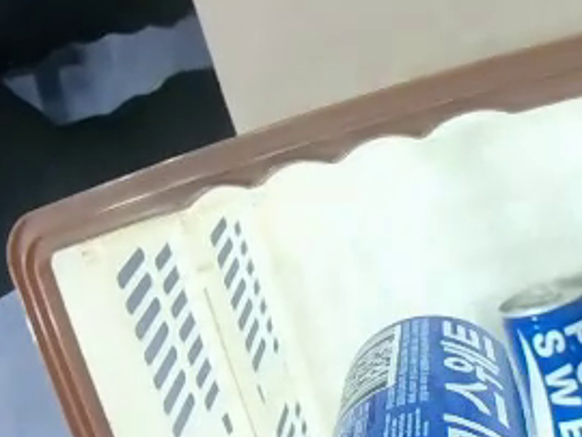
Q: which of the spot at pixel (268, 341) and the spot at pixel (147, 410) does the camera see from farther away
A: The spot at pixel (268, 341).
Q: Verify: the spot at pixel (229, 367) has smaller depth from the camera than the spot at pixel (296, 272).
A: Yes.
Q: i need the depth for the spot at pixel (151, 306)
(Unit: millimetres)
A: 329 mm.
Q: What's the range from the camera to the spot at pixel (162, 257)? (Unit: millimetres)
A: 346 mm.
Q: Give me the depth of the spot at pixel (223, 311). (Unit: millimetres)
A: 379 mm.
